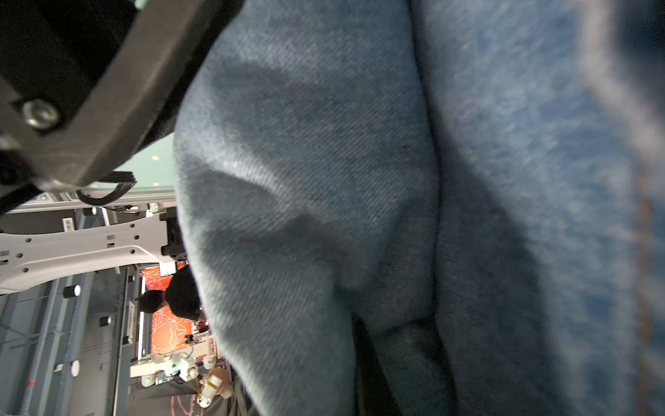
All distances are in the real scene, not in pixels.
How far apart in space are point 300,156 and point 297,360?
0.048 metres

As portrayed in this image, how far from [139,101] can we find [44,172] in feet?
0.126

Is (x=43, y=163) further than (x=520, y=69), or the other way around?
(x=43, y=163)

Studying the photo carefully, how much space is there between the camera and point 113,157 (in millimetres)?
69

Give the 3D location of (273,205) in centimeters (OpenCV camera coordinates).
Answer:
(-1.5, -0.1, 6.1)

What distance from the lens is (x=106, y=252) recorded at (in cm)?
34.7

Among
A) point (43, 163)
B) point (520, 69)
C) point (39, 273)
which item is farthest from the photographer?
point (39, 273)

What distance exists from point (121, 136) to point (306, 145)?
0.052 metres

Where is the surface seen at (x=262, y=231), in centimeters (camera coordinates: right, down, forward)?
(-1.8, 0.6, 6.1)

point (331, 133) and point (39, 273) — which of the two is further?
point (39, 273)

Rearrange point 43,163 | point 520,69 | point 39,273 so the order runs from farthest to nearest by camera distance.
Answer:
1. point 39,273
2. point 43,163
3. point 520,69

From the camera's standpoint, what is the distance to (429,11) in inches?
2.22

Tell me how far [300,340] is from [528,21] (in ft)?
0.256

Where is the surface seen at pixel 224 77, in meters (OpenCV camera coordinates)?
(-0.026, -0.028, 0.056)

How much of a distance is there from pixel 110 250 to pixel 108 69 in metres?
0.408

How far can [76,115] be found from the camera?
0.202ft

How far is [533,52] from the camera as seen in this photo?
0.146 ft

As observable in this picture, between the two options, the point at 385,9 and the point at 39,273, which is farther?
the point at 39,273

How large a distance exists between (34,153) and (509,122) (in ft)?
0.387

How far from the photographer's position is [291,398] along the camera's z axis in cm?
6.0

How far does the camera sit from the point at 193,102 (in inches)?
2.35

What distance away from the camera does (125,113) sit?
62mm

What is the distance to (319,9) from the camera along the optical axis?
2.17 inches
